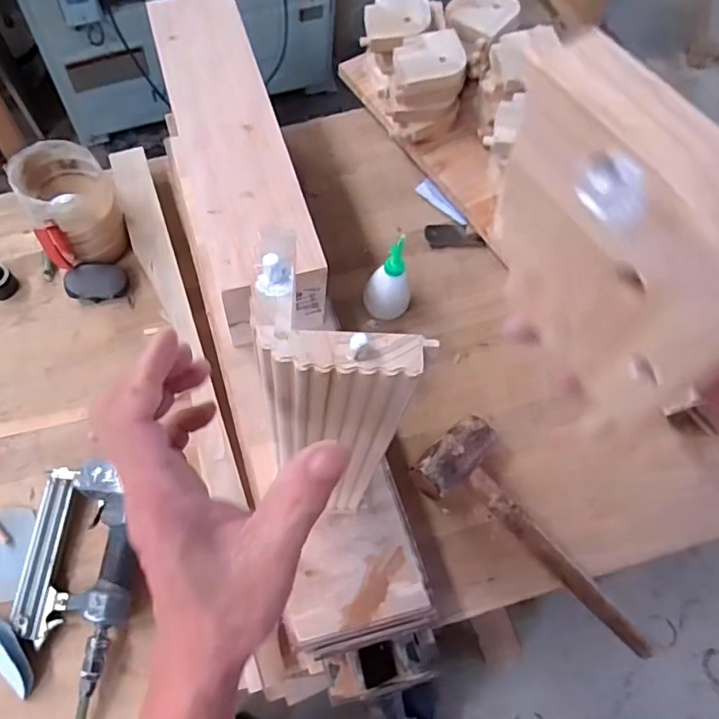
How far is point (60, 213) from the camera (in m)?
0.709
